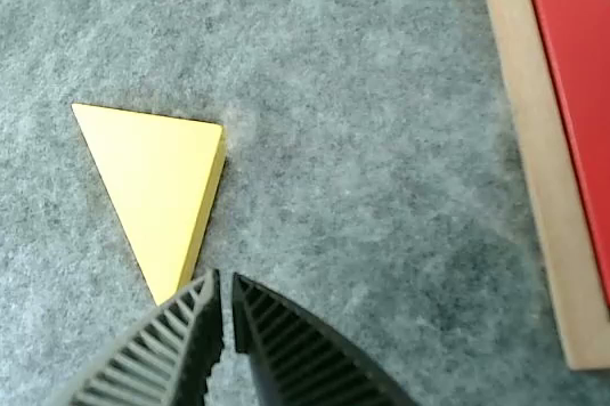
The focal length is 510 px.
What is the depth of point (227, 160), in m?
0.176
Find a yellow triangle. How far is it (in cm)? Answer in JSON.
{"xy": [161, 178], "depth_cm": 17.5}
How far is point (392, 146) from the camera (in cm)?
15.5
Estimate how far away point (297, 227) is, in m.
0.162
